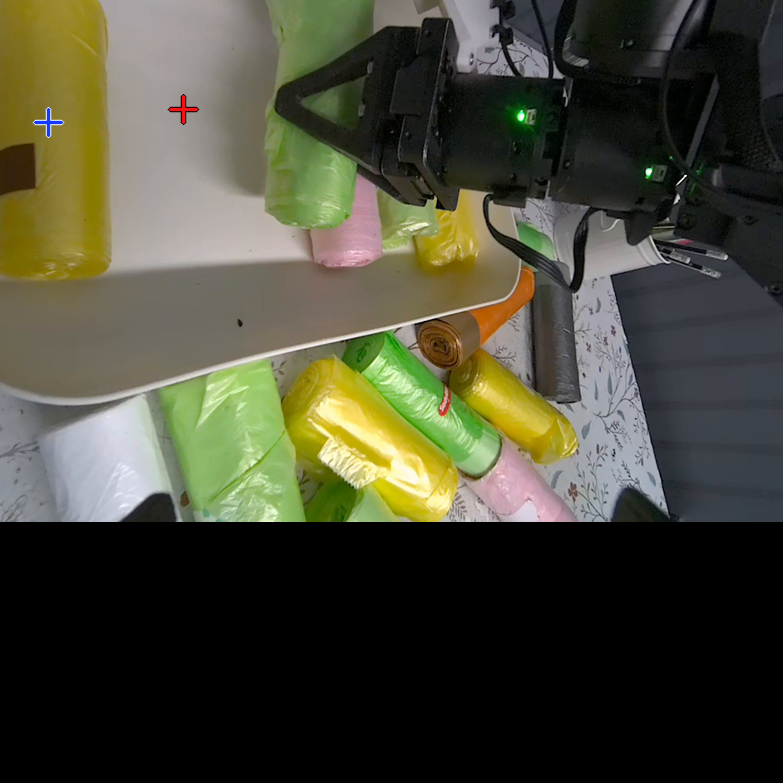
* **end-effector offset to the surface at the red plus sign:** 13.0 centimeters left, 4.4 centimeters up and 22.8 centimeters forward.
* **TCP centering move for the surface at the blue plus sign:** 14.8 centimeters left and 5.3 centimeters up.
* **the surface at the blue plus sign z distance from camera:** 19.1 centimeters.
